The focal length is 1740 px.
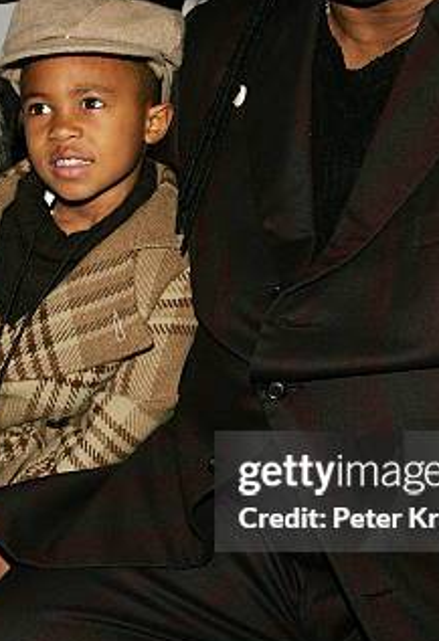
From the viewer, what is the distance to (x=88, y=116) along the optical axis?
258 centimetres

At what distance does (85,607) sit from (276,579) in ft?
0.86

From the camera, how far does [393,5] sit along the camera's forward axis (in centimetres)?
237

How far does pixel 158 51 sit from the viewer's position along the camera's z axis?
8.47 feet

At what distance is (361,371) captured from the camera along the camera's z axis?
2.24 m

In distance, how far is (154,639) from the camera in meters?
2.38

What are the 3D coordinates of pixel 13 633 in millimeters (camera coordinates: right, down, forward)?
(-276, 420, 2356)

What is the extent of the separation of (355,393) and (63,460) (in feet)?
1.68

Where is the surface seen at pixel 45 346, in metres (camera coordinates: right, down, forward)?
(-0.26, 0.04, 2.58)

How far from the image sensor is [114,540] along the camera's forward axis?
2.44 metres

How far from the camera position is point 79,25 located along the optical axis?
8.32ft

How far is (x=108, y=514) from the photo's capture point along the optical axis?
97.0 inches

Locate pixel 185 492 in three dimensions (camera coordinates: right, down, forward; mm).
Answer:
(-48, 240, 2440)

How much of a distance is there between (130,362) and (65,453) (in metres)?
0.16

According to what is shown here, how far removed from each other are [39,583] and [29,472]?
0.23 metres

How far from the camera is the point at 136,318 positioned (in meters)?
2.55

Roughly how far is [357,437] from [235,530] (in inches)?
9.9

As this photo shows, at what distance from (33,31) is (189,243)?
1.27 feet
